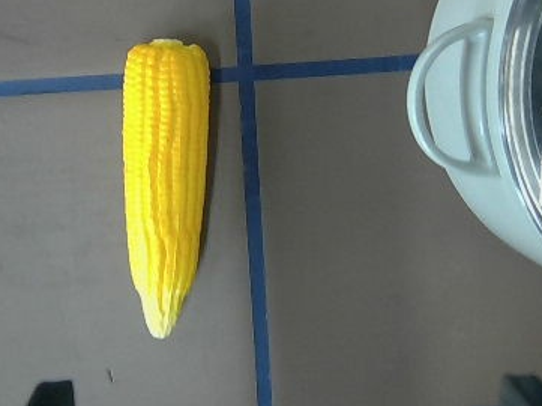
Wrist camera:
Operator: Sideways bump of the corn with the gripper: leading edge is right or left, camera view?
Robot: left
Operator: If we cropped this photo down to only its right half, would the corn still be in it?
Robot: no
